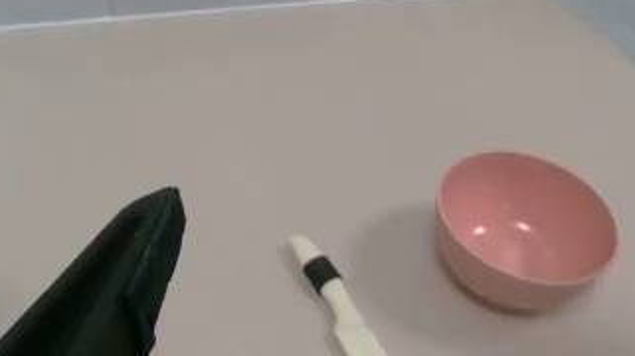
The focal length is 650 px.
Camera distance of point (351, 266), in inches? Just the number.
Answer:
20.7
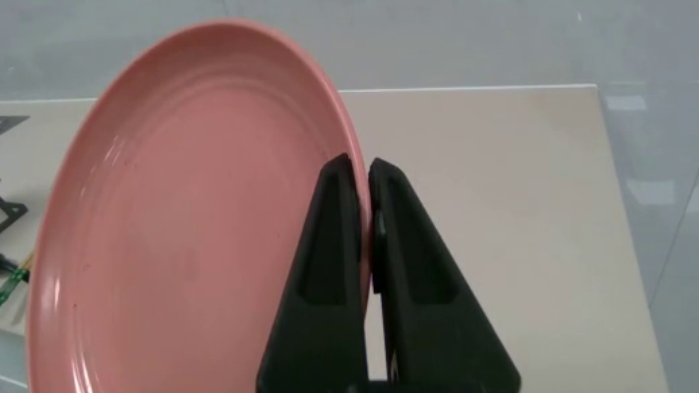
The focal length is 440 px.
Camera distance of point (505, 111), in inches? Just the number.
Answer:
26.1
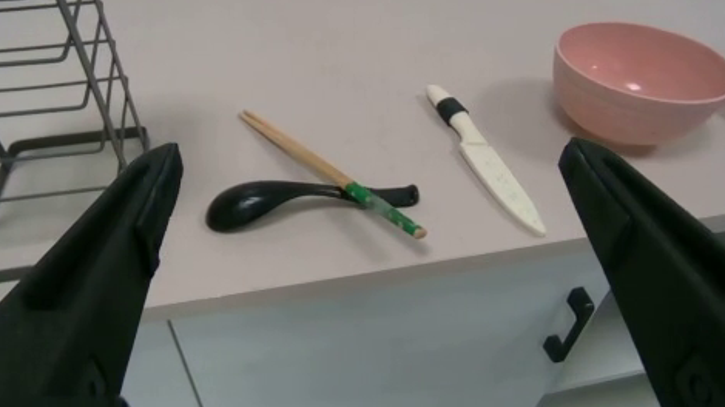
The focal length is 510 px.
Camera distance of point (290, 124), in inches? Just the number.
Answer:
18.6
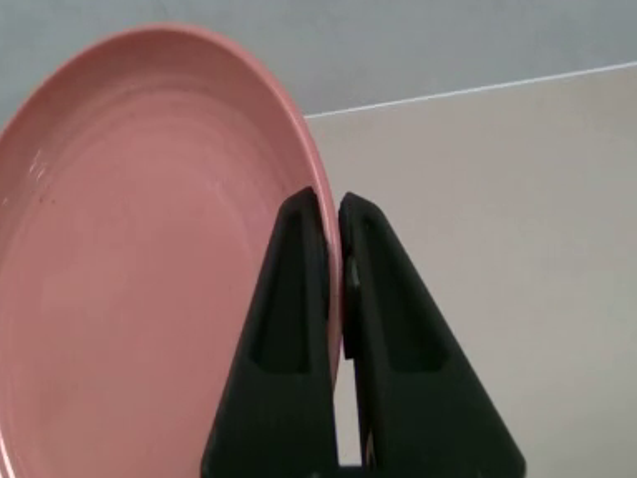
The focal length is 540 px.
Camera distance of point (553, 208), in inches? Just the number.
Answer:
19.8
